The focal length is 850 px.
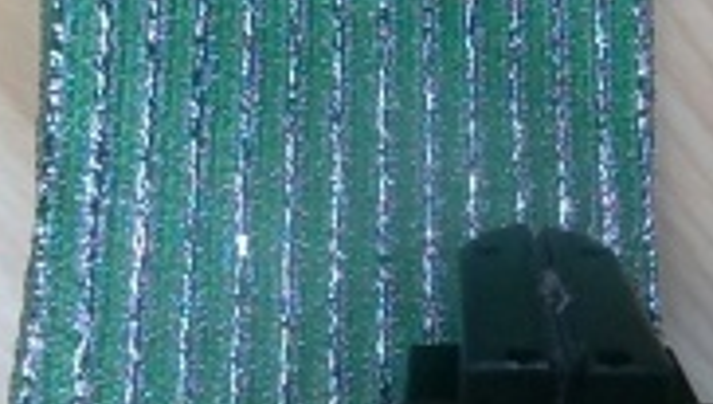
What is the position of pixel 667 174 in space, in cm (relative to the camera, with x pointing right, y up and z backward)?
(4.9, 0.4, -13.1)

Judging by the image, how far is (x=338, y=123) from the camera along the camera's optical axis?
11.3 cm

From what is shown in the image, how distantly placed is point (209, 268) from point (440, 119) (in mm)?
37

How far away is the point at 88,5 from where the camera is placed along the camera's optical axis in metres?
0.133

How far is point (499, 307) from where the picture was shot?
0.086 meters

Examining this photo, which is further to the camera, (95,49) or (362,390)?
(95,49)

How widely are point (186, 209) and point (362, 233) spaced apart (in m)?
0.024

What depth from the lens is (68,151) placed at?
129 millimetres

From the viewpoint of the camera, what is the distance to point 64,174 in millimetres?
128

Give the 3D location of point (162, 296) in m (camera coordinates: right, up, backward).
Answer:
(-0.027, -0.014, -0.124)

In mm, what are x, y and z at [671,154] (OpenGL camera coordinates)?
(50, 7, -132)

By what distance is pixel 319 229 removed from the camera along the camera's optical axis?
0.352 ft

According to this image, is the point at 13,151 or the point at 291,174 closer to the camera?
the point at 291,174

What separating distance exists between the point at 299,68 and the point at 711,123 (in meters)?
0.067

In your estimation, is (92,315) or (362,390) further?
(92,315)

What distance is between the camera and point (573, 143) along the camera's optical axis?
4.53 inches

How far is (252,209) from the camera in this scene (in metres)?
0.107

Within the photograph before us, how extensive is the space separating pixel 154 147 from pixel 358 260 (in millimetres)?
32

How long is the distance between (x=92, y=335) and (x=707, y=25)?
0.351 feet

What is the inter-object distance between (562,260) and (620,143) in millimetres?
33

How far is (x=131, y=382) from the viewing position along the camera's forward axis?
4.75 inches
